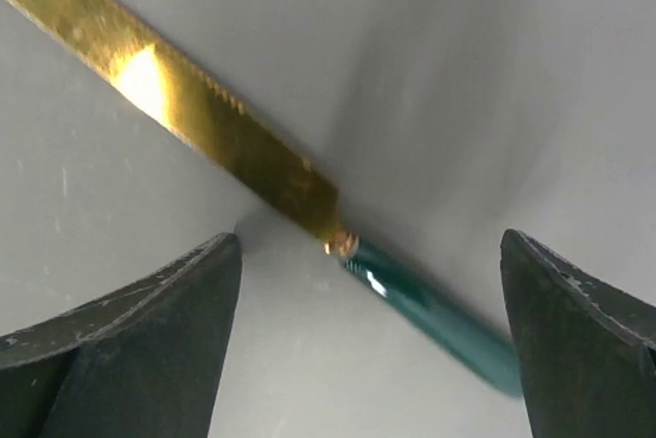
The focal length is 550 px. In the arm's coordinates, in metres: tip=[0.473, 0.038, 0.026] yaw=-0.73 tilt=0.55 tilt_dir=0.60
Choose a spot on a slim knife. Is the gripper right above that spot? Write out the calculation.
Slim knife: pixel (71, 9)
Going straight down, the gripper lands at: (366, 235)
Offset right in the picture: about -0.067 m
Offset up in the picture: about 0.062 m
Picture right, in the arm's axes = (cos(yaw), sin(yaw)) = (cos(-0.73), sin(-0.73)) = (0.745, -0.667)
Picture up, in the arm's axes = (-sin(yaw), cos(yaw)) = (0.667, 0.745)
Move = offset right * picture right + offset up * picture up = -0.067 * (0.745, -0.667) + 0.062 * (0.667, 0.745) = (-0.009, 0.091) m
New position = tip + move = (0.473, 0.038) + (-0.009, 0.091) = (0.464, 0.129) m
Length of the move = sqrt((-0.009)^2 + 0.091^2) = 0.091 m
Lined up (within 0.02 m)? 0.091 >= 0.02, so no
